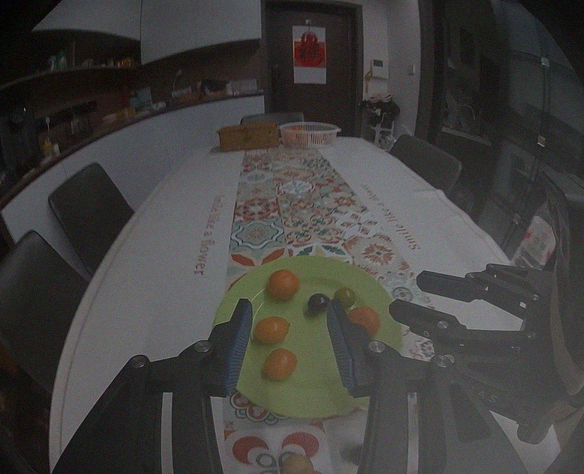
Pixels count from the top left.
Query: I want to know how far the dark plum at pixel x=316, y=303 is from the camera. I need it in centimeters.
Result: 26 cm
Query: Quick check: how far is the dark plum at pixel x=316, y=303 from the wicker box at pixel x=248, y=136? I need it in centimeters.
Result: 81 cm
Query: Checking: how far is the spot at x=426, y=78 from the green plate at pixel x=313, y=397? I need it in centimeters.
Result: 209 cm
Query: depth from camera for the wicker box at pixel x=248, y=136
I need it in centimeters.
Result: 84 cm
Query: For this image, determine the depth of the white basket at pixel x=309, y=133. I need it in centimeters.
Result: 79 cm
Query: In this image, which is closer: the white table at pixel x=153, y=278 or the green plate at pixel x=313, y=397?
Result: The green plate
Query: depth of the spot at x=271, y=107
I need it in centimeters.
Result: 186 cm
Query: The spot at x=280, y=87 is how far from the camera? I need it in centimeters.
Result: 181 cm
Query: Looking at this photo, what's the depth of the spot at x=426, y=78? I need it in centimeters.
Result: 115 cm
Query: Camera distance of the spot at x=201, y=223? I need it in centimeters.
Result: 44 cm
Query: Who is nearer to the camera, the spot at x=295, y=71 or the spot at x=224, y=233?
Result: The spot at x=224, y=233
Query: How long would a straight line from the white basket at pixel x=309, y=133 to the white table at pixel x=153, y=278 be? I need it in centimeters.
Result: 75 cm
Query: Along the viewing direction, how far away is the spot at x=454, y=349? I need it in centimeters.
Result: 9 cm
